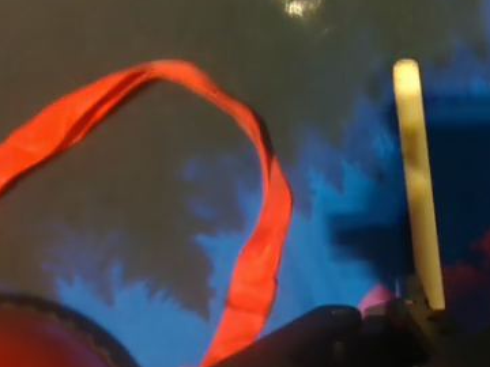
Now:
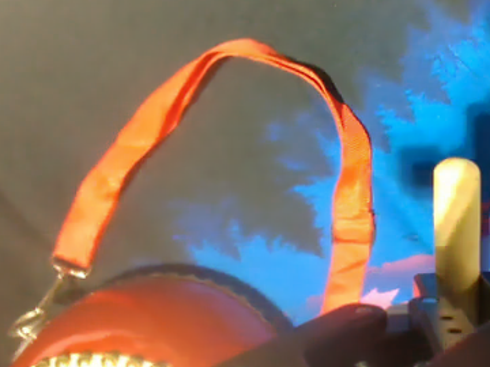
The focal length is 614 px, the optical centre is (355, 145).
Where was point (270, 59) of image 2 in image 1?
[206, 91]
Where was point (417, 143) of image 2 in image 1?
[344, 213]
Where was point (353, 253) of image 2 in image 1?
[243, 323]
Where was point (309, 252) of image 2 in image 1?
[194, 312]
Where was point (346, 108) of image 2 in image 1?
[276, 161]
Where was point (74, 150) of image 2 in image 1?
out of view
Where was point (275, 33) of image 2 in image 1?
[218, 68]
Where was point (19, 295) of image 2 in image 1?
out of view
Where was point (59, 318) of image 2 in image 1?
out of view
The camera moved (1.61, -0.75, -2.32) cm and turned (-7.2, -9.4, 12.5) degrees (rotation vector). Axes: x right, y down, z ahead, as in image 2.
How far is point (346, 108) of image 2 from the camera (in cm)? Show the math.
Same point in image 1: (276, 161)
Lens distortion: small
Corrected for the turn = (276, 161) rotated by (7.2, 9.4, -12.5) degrees = (373, 90)
Shift in x = 373 - 346 = 27 px
Pixels from centre = 373 - 355 = 18 px
Depth = (focal length · move right - pixels from centre · move ahead) / shift = (614 · 1.61 - 18 · (-2.32)) / 27 = (988.54 - (-41.76)) / 27 = 1030.3 / 27 = 38.2 cm
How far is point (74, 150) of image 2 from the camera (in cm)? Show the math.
Same point in image 1: out of view, so can't triangulate
Depth ≈ 40.9 cm
